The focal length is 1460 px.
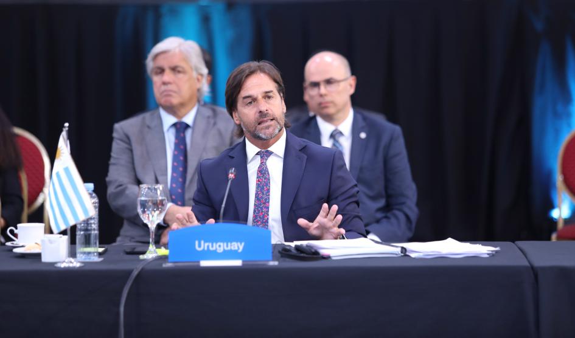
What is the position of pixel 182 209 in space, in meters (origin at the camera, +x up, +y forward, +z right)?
(-0.21, 7.62, -0.55)

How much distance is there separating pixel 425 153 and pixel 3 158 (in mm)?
3883

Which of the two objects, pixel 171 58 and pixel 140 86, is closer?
pixel 171 58

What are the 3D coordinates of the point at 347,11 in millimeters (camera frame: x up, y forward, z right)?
(1217, 11219, 464)

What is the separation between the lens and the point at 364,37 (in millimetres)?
11195

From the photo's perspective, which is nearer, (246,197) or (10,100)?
(246,197)

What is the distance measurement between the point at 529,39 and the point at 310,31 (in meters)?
1.67

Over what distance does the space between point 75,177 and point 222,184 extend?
1344 millimetres

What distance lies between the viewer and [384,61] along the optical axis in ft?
36.7

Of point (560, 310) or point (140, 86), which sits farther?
point (140, 86)

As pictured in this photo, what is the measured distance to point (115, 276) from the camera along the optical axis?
4.39m

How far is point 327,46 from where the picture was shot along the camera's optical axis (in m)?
11.2

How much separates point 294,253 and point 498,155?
644cm

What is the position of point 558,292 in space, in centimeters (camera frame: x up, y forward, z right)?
(-36, 430, 80)

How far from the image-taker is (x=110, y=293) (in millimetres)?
4359

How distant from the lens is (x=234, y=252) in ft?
15.0

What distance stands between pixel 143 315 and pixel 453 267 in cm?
94

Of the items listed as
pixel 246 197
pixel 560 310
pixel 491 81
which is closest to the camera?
pixel 560 310

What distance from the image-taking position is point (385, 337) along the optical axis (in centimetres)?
432

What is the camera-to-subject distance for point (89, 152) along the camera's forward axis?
11.4 meters

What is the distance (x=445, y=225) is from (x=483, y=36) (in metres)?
1.48

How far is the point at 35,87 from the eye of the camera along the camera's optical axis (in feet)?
37.6

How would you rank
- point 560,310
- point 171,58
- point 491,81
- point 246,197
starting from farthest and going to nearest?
point 491,81
point 171,58
point 246,197
point 560,310
